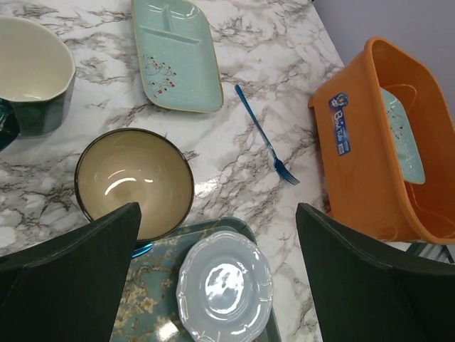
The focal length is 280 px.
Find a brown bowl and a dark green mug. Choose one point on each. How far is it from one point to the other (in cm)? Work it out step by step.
Brown bowl: pixel (129, 165), depth ≈ 34.6 cm
Dark green mug: pixel (37, 62), depth ≈ 25.8 cm
Gap across the image ≈ 10.9 cm
Depth gap = 34.6 - 25.8 = 8.8 cm
Total distance = √(gap across the image² + depth gap²) = √(10.9² + 8.8²) = 14.0 cm
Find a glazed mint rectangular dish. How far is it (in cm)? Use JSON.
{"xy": [175, 51], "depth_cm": 45.9}
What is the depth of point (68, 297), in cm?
8.5
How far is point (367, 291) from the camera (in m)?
0.073
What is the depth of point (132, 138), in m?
0.326
